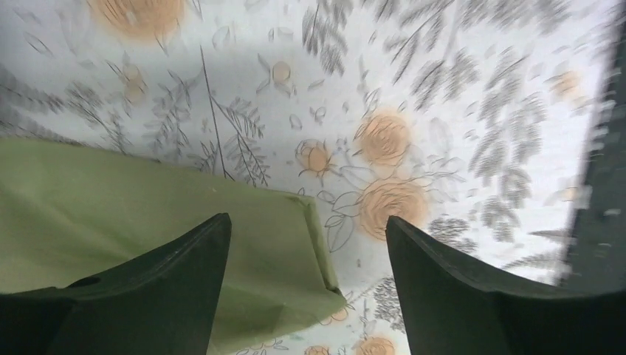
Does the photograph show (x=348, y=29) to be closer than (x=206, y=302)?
No

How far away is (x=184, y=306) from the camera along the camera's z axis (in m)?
0.095

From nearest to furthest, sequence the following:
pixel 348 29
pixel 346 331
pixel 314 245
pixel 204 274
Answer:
1. pixel 204 274
2. pixel 348 29
3. pixel 314 245
4. pixel 346 331

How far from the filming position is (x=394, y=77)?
162 millimetres

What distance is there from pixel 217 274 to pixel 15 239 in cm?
12.8

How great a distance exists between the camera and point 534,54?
160 mm

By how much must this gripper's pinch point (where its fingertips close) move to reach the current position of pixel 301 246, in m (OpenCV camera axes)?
(-0.005, 0.020, 0.036)

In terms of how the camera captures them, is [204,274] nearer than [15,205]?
Yes

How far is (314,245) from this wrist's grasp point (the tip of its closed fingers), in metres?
0.042

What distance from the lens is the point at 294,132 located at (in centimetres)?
17.1

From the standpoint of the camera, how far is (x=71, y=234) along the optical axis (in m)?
0.172

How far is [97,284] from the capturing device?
69 millimetres

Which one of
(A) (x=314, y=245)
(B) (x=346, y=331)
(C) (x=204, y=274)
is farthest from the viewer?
(B) (x=346, y=331)

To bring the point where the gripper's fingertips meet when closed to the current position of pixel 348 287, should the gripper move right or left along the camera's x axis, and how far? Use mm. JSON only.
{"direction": "right", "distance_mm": 24}

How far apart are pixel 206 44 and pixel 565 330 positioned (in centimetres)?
16.9

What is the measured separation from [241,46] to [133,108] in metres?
0.066

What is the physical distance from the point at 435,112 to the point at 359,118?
0.041 m

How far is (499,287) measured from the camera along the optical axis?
0.227ft

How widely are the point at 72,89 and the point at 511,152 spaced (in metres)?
0.237

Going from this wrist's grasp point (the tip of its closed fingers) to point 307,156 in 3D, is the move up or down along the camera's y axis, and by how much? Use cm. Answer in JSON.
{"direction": "up", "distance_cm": 3.2}

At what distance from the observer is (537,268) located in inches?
7.80

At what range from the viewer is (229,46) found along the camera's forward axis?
15.7cm

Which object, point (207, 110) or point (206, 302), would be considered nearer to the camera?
point (206, 302)

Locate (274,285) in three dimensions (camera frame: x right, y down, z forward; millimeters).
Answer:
(-23, 62, 187)

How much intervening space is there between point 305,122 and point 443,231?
0.104 meters

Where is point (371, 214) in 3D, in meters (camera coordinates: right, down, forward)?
(0.033, 0.019, 0.186)

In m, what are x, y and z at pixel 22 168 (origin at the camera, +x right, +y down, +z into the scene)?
(-0.156, -0.007, 0.168)
